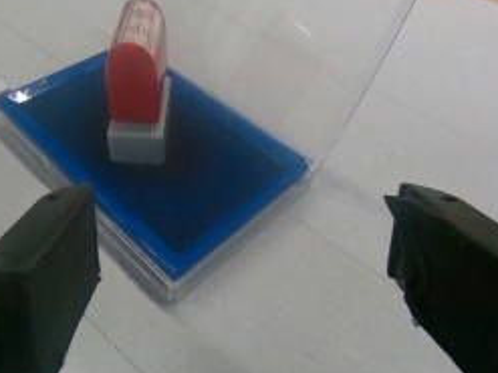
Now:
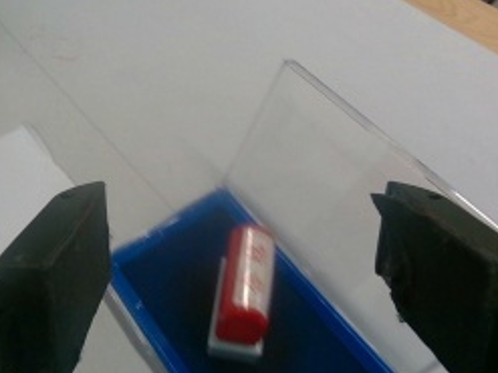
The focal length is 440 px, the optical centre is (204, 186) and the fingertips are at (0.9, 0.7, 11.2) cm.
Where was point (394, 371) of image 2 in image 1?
[303, 158]
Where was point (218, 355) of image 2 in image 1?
[122, 161]
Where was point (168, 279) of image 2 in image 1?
[67, 110]
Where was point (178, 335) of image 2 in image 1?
[79, 150]
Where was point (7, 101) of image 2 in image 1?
out of view
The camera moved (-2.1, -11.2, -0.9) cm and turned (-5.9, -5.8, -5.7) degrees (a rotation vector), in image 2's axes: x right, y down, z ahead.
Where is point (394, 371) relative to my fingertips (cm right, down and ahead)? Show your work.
Same point in image 1: (303, 158)
Lens distortion: small
With the camera's turn undone = (303, 158) rotated by (5.9, 5.8, 5.7) degrees = (357, 123)
Shift in y = 123 − 371 = -248 px
Pixels from centre = 123 − 186 = -63 px
Depth = (focal length × move down − pixels from centre × move ahead) ÷ shift = (440 × (-11.2) − (-63) × (-0.9)) ÷ (-248) = (-4928 − 56.7) ÷ (-248) = -4984.7 ÷ (-248) = 20.1 cm
Right of the camera = (x − centre x) × depth ÷ focal length = (394 − 204) × 20.1 ÷ 440 = 8.7 cm
Down from the camera = (y − centre y) × depth ÷ focal length = (371 − 186) × 20.1 ÷ 440 = 8.5 cm
From the fingertips = (right, down, depth) − fingertips = (8.7, 8.5, 20.1) − (0.9, 0.7, 11.2) = (7.8, 7.8, 8.9) cm
Would the fingertips close on that exact spot? no
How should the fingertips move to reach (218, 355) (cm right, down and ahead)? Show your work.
Same point in image 1: (122, 161)
Lens distortion: small
With the camera's turn undone = (122, 161) rotated by (5.9, 5.8, 5.7) degrees = (172, 110)
Shift in y = 110 − 355 = -245 px
Pixels from centre = 110 − 186 = -76 px
Depth = (focal length × move down − pixels from centre × move ahead) ÷ shift = (440 × (-11.2) − (-76) × (-0.9)) ÷ (-245) = (-4928 − 68.4) ÷ (-245) = -4996.4 ÷ (-245) = 20.4 cm
Right of the camera = (x − centre x) × depth ÷ focal length = (218 − 204) × 20.4 ÷ 440 = 0.6 cm
Down from the camera = (y − centre y) × depth ÷ focal length = (355 − 186) × 20.4 ÷ 440 = 7.8 cm
From the fingertips = (right, down, depth) − fingertips = (0.6, 7.8, 20.4) − (0.9, 0.7, 11.2) = (-0.3, 7.1, 9.2) cm
Would the fingertips close on that exact spot? no
